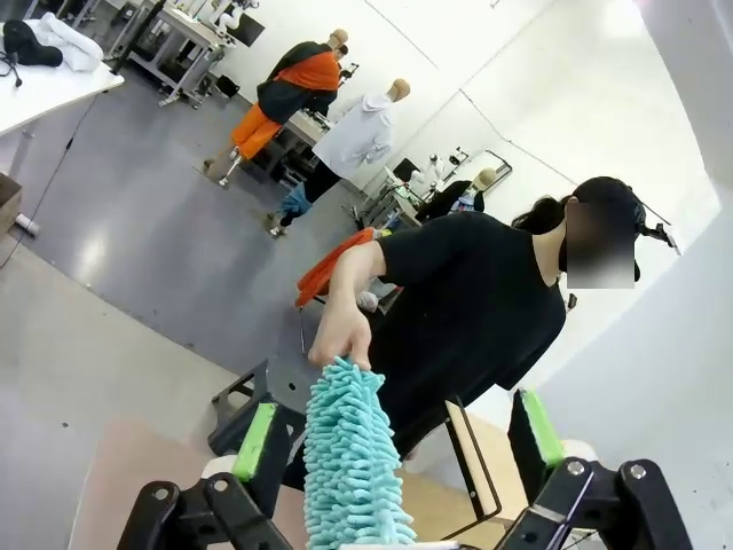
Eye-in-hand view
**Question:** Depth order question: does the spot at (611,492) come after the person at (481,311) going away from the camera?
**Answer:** no

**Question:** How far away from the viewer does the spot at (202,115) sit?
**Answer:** 4.23m

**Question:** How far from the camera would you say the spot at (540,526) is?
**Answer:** 0.07m

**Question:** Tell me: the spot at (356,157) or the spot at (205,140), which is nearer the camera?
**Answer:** the spot at (356,157)

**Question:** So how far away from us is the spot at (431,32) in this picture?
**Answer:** 5.14m

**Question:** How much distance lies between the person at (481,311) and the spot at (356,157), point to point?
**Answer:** 2.64m

